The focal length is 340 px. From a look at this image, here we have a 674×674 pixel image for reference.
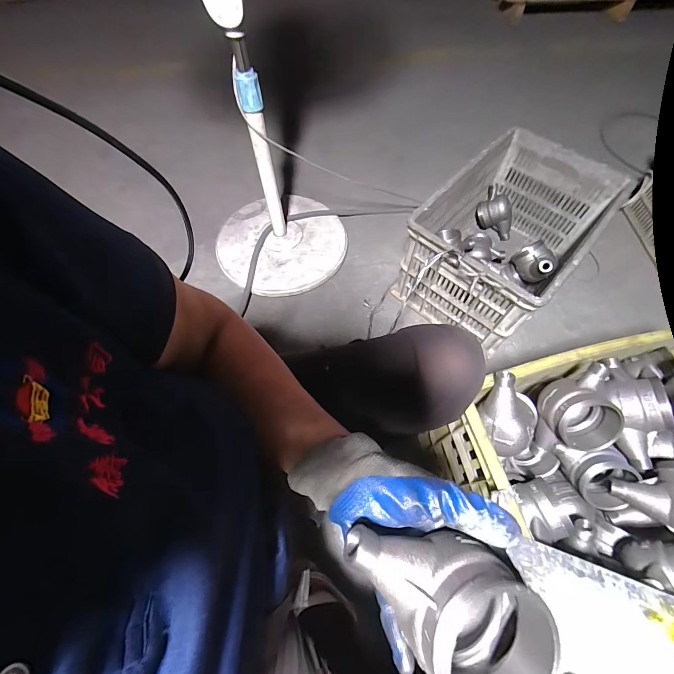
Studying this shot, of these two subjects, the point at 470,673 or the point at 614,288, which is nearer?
the point at 470,673

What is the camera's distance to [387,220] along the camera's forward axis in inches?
41.69

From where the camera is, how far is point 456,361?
371 millimetres

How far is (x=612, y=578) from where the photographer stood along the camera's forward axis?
1.271 ft

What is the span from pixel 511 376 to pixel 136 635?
1.542 feet

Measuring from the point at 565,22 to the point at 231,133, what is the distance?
3.851ft

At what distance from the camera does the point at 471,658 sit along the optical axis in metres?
0.231

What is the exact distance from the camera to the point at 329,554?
66.4 centimetres

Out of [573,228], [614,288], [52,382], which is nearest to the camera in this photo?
[52,382]

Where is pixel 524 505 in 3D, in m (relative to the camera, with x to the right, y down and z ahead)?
(0.259, 0.233, 0.466)

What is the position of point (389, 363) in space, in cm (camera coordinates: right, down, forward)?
(5.9, 3.0, 37.8)

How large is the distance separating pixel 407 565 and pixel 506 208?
0.964 m

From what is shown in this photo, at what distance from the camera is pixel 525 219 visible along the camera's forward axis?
95.7 cm

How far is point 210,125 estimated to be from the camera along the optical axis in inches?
45.43

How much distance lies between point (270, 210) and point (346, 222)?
10.10 inches

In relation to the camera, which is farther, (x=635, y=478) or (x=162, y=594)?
(x=635, y=478)

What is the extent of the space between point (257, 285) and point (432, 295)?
0.467m

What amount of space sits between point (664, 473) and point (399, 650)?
450 mm

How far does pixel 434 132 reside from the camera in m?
1.308

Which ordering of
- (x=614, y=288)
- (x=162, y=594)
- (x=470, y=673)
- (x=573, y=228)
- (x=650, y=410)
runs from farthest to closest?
(x=614, y=288)
(x=573, y=228)
(x=650, y=410)
(x=470, y=673)
(x=162, y=594)

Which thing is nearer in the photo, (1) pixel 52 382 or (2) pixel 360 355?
(1) pixel 52 382

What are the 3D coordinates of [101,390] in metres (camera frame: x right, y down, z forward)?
(-0.107, 0.024, 0.153)

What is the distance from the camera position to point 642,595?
14.84 inches
